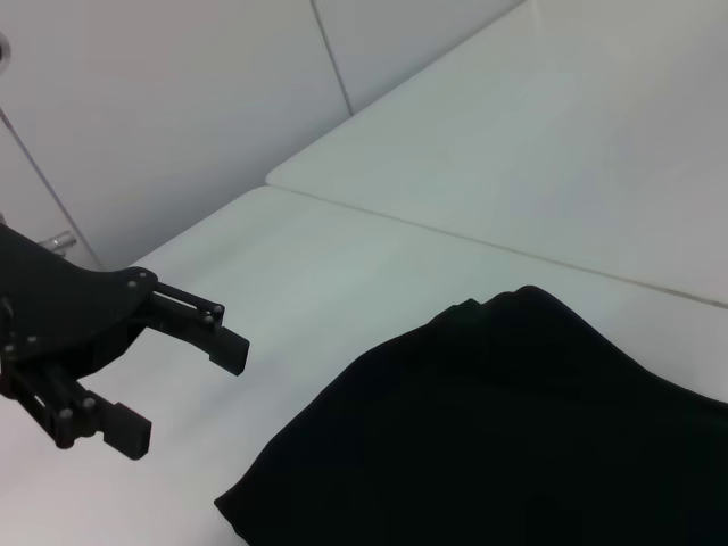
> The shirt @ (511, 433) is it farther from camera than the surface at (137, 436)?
yep
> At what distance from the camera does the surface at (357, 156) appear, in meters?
approx. 0.839 meters
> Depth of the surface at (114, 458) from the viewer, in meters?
approx. 0.523 meters
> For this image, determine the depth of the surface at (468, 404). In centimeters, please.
approx. 43.7 centimeters
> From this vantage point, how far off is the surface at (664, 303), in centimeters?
approx. 46.3 centimeters
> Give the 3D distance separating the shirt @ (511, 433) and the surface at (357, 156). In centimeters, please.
approx. 50.1 centimeters
